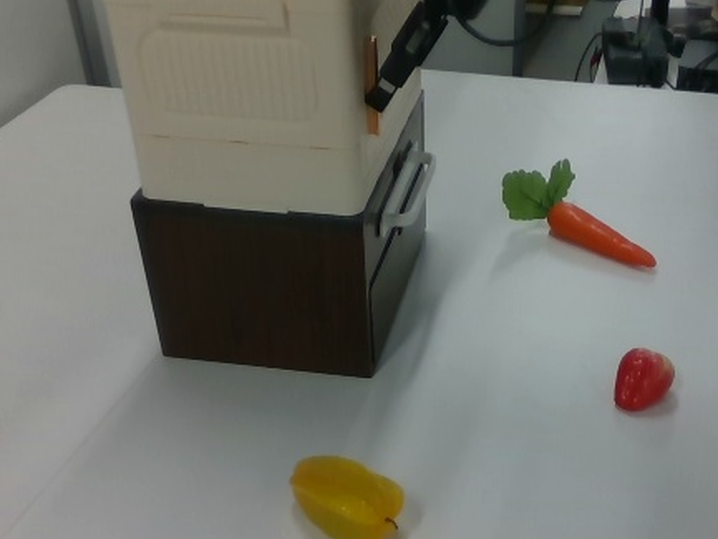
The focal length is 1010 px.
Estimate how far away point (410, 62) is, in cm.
93.8
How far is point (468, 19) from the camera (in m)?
0.94
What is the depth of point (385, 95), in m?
1.00
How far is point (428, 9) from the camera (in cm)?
92.8
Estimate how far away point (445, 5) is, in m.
0.92
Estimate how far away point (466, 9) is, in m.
0.93
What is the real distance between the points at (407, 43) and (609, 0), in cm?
19.6
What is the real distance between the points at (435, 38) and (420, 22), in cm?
3.0
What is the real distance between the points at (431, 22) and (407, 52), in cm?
3.7
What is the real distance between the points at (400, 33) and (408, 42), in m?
0.04
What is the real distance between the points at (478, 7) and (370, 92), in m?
0.14
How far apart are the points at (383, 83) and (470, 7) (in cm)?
11.9
